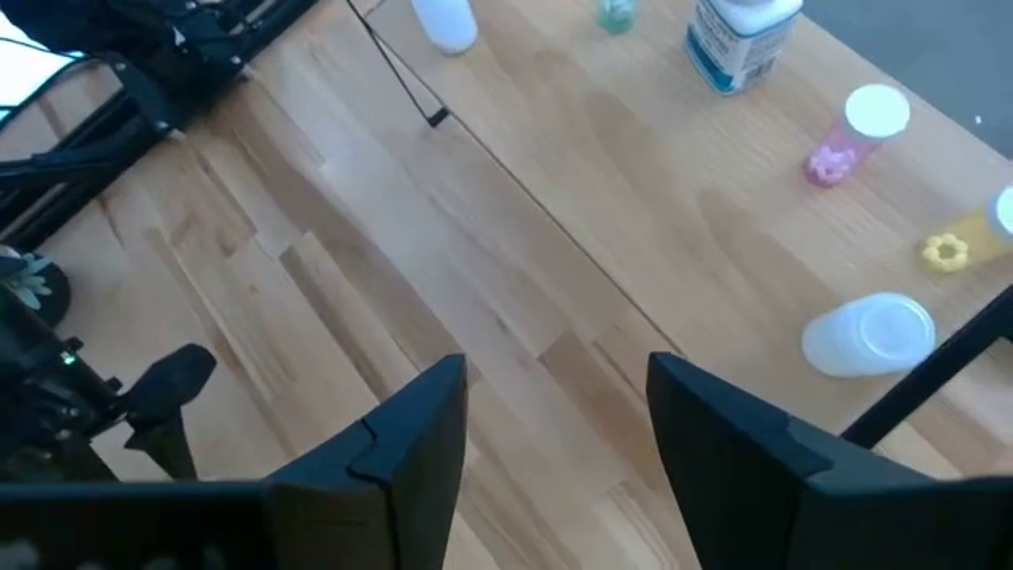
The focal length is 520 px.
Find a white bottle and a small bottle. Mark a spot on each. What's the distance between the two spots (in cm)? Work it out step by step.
White bottle: at (739, 29), depth ≈ 25.7 cm
Small bottle: at (874, 119), depth ≈ 22.8 cm
Gap across the image ≈ 7.3 cm
Depth gap = 25.7 − 22.8 = 2.9 cm
Total distance = √(gap across the image² + depth gap²) = √(7.3² + 2.9²) = 7.9 cm
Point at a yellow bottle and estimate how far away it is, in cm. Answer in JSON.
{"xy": [972, 243], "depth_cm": 24.5}
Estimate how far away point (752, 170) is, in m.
0.297
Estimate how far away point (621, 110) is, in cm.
32.2
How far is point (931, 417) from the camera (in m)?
0.381
